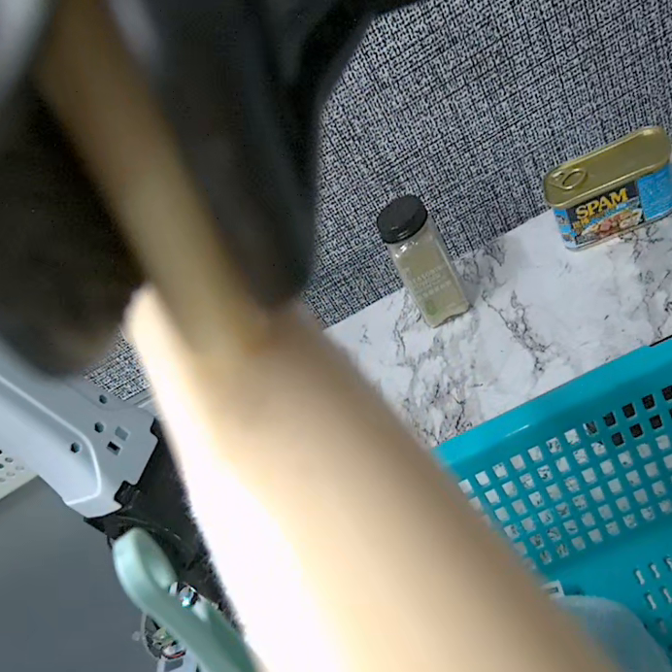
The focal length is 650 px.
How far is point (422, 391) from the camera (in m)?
0.569
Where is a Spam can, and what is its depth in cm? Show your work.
Position in the image: (604, 191)
Edges: (599, 150), (632, 226)
Span in pixels = sqrt((632 - 599)^2 + (226 - 150)^2) = 83 px
Actual span: about 6.5 cm
Distance from the camera = focal length * actual span / span in pixels = 650 * 6.5 / 83 = 50.9 cm
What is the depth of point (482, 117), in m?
0.630
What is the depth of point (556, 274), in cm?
57.1
